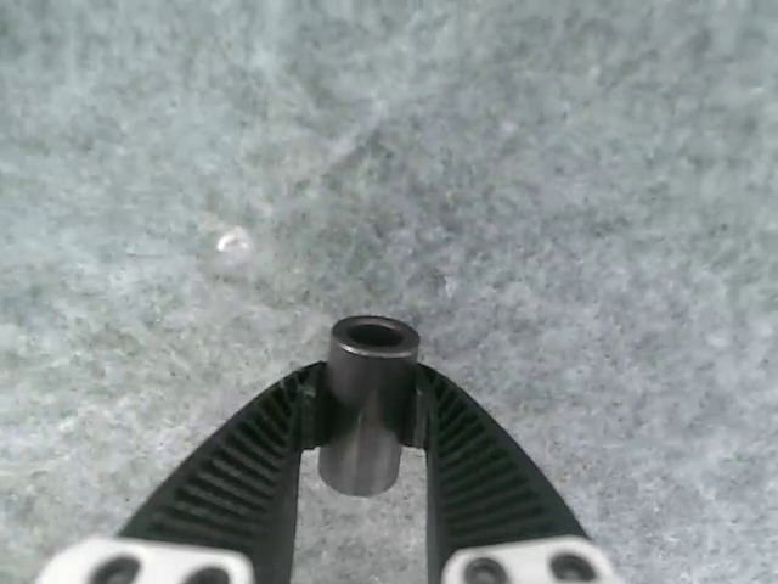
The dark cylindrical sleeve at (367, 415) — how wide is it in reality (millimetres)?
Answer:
18 millimetres
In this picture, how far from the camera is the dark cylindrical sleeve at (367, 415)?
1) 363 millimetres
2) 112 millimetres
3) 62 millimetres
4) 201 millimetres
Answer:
2
